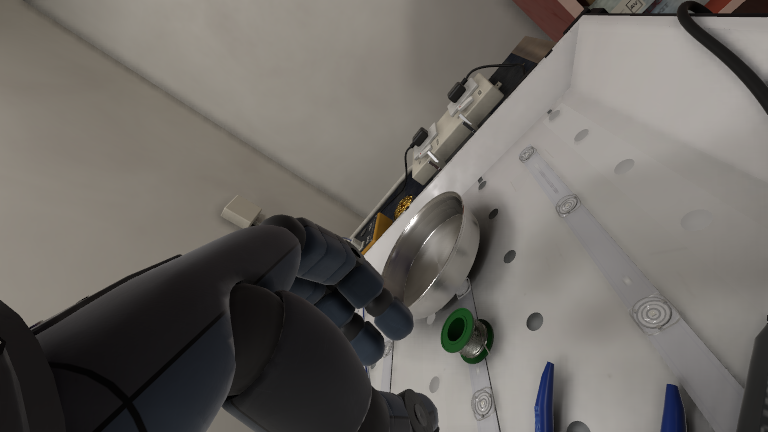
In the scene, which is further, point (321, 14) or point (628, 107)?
point (321, 14)

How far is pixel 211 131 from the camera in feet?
4.123

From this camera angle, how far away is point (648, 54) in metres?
0.240

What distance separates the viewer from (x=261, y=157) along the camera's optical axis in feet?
4.385

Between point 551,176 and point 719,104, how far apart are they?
0.390ft

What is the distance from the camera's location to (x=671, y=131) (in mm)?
211

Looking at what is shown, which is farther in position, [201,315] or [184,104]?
[184,104]

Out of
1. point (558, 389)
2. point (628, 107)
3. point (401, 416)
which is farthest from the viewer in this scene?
point (628, 107)

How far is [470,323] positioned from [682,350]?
12.0 cm

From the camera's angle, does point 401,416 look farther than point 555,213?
No

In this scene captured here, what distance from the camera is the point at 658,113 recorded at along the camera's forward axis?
0.733 feet

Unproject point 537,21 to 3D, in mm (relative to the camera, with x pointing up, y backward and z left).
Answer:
(603, -995, -476)

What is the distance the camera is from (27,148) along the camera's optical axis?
786 millimetres

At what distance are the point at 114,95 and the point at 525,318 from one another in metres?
1.403

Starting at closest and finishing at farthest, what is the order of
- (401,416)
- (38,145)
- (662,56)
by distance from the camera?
(401,416)
(662,56)
(38,145)

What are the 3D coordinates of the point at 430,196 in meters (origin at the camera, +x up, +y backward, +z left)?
(0.028, -0.463, -0.067)

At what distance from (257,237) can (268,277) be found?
0.048 feet

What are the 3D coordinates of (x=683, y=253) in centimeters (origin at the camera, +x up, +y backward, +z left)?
(-1.9, -16.7, -15.6)

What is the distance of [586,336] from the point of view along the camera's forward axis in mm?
185

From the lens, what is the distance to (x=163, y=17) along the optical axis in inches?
44.04

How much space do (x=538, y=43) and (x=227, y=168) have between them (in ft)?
3.405

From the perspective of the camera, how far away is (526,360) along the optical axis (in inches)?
8.27

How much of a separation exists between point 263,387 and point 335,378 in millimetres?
16
